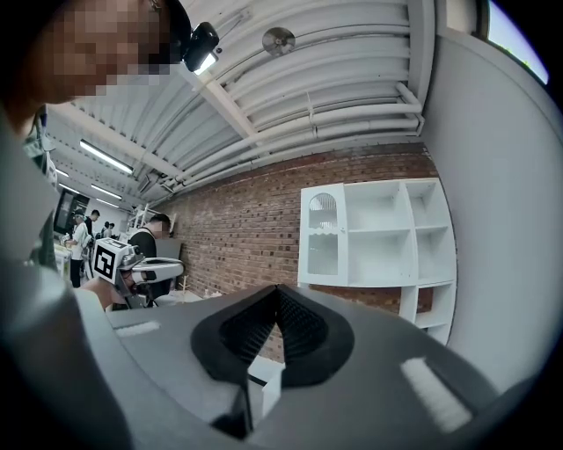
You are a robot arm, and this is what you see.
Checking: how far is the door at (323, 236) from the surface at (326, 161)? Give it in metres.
0.87
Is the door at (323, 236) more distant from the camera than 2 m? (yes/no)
No
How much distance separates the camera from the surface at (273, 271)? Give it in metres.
1.20
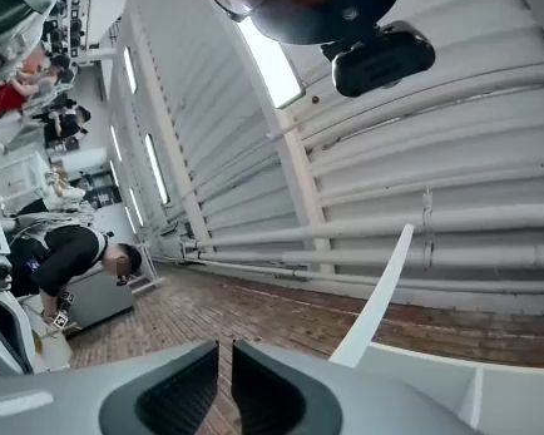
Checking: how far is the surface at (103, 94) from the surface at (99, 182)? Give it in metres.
2.95
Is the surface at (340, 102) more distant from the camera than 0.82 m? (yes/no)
Yes
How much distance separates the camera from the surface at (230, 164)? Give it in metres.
1.99
